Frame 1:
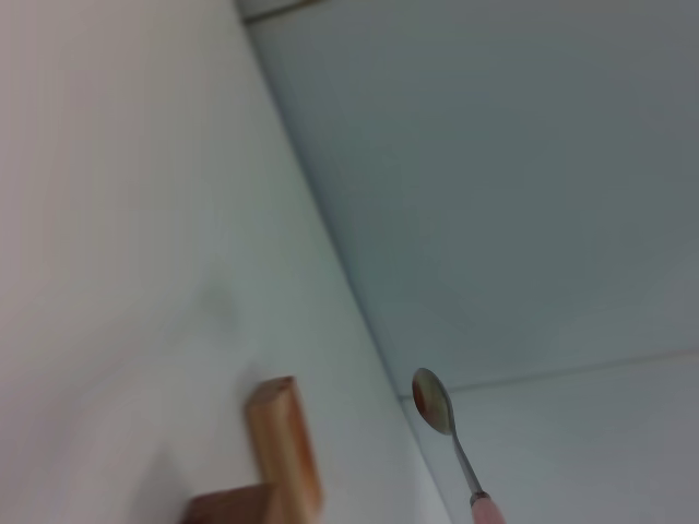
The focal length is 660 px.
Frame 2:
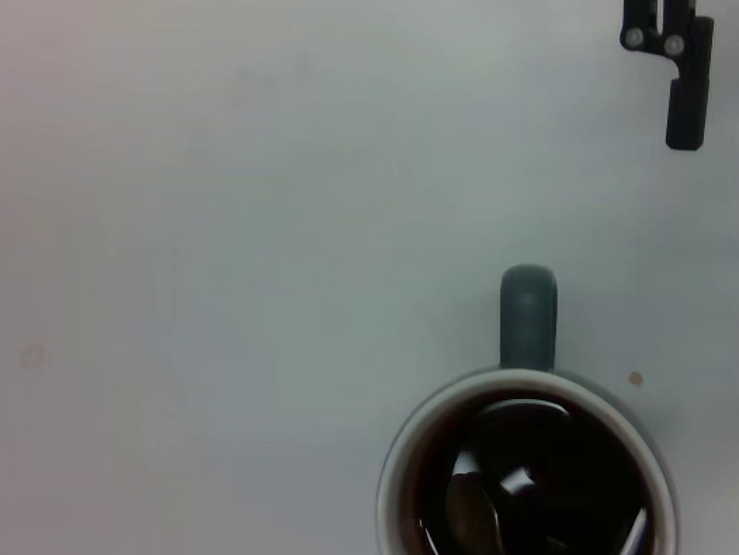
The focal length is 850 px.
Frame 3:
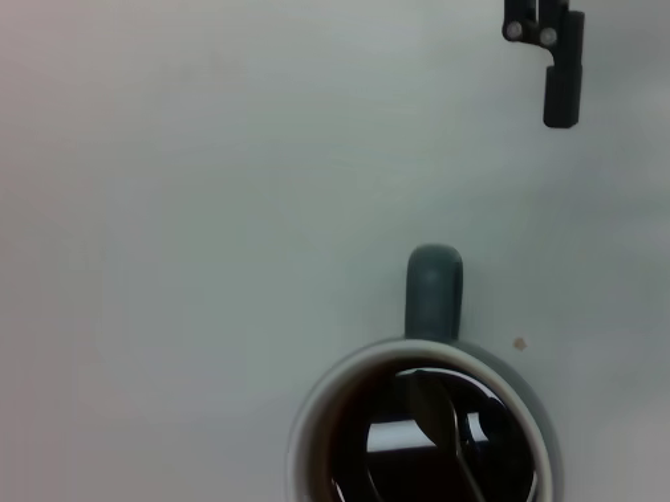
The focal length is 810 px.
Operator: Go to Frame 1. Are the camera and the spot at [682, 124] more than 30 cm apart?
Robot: Yes
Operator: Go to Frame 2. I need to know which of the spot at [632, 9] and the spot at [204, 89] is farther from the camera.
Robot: The spot at [204, 89]
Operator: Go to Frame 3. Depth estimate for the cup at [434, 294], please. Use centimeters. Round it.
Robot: About 29 cm
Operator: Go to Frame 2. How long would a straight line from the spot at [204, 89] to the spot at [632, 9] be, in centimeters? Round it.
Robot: About 21 cm
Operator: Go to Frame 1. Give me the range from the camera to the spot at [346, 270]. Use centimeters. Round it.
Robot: About 52 cm
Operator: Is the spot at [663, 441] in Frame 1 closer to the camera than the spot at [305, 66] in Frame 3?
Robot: No
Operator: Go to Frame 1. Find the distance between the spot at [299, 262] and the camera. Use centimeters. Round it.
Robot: About 39 cm
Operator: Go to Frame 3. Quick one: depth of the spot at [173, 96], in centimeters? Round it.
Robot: About 38 cm
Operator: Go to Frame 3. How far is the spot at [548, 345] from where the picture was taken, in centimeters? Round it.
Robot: About 32 cm
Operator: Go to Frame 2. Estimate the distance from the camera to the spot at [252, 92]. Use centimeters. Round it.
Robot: About 38 cm
